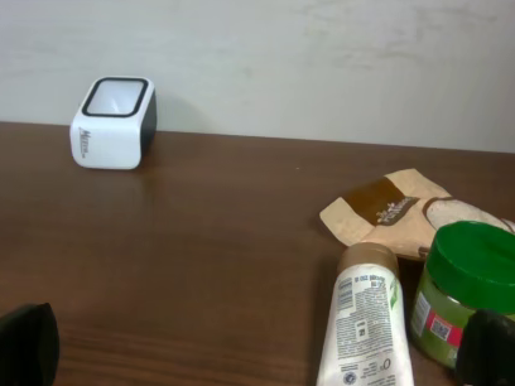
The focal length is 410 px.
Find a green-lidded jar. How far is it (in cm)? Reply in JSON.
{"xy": [486, 269], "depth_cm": 25.2}
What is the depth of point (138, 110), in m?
0.527
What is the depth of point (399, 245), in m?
0.374
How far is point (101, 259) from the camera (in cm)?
37.6
